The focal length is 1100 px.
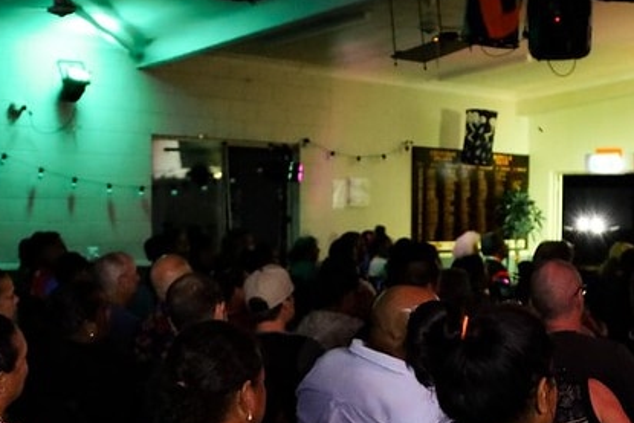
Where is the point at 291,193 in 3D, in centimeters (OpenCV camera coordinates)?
(-25, -18, 1079)

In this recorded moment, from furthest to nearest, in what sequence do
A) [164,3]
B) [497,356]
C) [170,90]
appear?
[170,90]
[164,3]
[497,356]

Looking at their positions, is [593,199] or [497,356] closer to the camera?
[497,356]

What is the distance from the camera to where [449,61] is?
11043mm

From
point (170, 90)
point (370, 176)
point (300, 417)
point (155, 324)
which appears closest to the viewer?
point (300, 417)

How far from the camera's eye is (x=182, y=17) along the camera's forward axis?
28.3 ft

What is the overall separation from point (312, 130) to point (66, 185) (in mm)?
2796

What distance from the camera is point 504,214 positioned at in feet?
42.6

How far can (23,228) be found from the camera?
28.9 feet

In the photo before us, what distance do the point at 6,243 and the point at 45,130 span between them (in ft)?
3.15

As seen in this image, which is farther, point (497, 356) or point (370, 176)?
point (370, 176)

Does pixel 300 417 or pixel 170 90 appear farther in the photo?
pixel 170 90

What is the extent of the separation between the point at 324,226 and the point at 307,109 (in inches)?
46.5

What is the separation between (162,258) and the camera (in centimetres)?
524

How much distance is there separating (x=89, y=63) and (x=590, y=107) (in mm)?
6930

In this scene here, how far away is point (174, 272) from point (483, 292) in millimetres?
1945

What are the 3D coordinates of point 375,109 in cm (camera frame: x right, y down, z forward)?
(61, -107, 1167)

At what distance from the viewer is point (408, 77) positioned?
11.8 metres

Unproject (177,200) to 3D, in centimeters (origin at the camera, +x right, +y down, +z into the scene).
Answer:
(-126, -9, 1002)

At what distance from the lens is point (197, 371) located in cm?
220

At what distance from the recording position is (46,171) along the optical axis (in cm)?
897

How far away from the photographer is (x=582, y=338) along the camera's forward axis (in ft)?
10.9

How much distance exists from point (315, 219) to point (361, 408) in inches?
308
